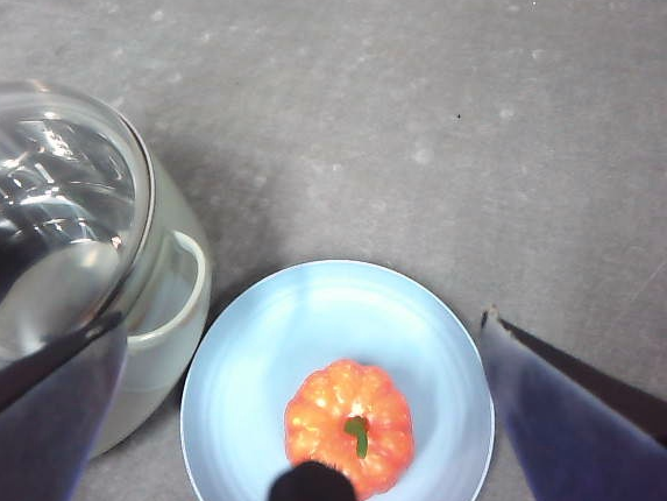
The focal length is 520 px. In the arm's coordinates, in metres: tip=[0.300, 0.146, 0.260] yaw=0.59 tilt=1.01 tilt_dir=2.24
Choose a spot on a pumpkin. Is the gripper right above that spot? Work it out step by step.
Pumpkin: at (347, 427)
Where the gripper would land: (336, 477)
Offset right in the image ≈ 0.007 m
Offset up in the image ≈ 0.024 m
Image right, in the arm's axes = (cos(yaw), sin(yaw)) = (cos(0.59), sin(0.59)) = (0.831, 0.556)
Image up, in the arm's axes = (-sin(yaw), cos(yaw)) = (-0.556, 0.831)
Move = offset right · image right + offset up · image up = 0.007 · (0.831, 0.556) + 0.024 · (-0.556, 0.831) = (-0.008, 0.024) m
Target = tip + move = (0.300, 0.146) + (-0.008, 0.024) = (0.292, 0.170) m
Length of the move = √((-0.008)² + 0.024²) = 0.025 m
Lined up (within 0.02 m)? 0.025 ≥ 0.02, so no
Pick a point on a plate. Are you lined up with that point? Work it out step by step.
Plate: at (260, 378)
Where the gripper would land: (336, 477)
Offset right in the image ≈ -0.055 m
Offset up in the image ≈ 0.073 m
Image right, in the arm's axes = (cos(yaw), sin(yaw)) = (cos(0.59), sin(0.59)) = (0.831, 0.556)
Image up, in the arm's axes = (-sin(yaw), cos(yaw)) = (-0.556, 0.831)
Move = offset right · image right + offset up · image up = -0.055 · (0.831, 0.556) + 0.073 · (-0.556, 0.831) = (-0.086, 0.030) m
Target = tip + move = (0.300, 0.146) + (-0.086, 0.030) = (0.214, 0.176) m
Length of the move = √((-0.086)² + 0.030²) = 0.091 m
Lined up (within 0.02 m)? 0.091 ≥ 0.02, so no
